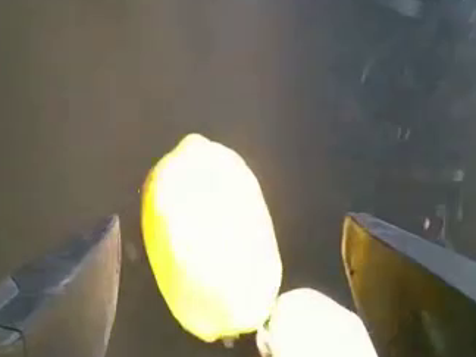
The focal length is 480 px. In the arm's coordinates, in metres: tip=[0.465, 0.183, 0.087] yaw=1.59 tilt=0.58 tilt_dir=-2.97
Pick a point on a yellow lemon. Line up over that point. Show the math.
Yellow lemon: pixel (210, 246)
Spot straight below the gripper: (242, 240)
Error right in the image ≈ -0.010 m
Error up in the image ≈ -0.002 m
Image right, in the arm's axes = (cos(yaw), sin(yaw)) = (cos(1.59), sin(1.59)) = (-0.019, 1.000)
Image up, in the arm's axes = (-sin(yaw), cos(yaw)) = (-1.000, -0.019)
Move = error right × image right + error up × image up = -0.010 × (-0.019, 1.000) + (-0.002) × (-1.000, -0.019) = (0.002, -0.010) m
Target = tip + move = (0.465, 0.183) + (0.002, -0.010) = (0.467, 0.173) m
Length of the move = √(0.002² + (-0.010)²) = 0.010 m
Lined up already (within 0.02 m)? 0.010 < 0.02, so yes
